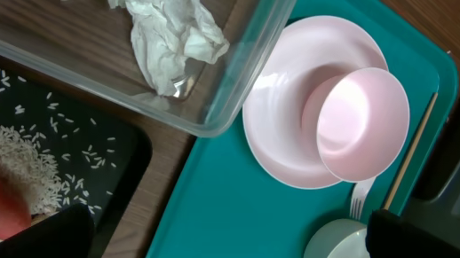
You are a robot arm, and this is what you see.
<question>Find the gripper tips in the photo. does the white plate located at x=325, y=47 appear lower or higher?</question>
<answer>Higher.</answer>
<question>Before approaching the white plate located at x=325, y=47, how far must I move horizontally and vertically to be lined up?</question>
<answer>Right by 10.4 cm, up by 0.3 cm.</answer>
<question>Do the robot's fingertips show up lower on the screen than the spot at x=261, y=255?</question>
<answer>No.</answer>
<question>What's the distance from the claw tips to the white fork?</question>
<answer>32.2 cm.</answer>
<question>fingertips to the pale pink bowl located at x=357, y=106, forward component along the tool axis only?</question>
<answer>24.3 cm.</answer>
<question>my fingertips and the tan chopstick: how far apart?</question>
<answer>40.4 cm.</answer>
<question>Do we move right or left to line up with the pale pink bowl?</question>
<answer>Right.</answer>
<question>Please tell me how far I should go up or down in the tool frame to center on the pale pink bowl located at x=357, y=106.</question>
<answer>Down by 6.6 cm.</answer>
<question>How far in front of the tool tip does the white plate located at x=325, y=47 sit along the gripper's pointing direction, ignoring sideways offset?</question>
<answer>24.8 cm.</answer>
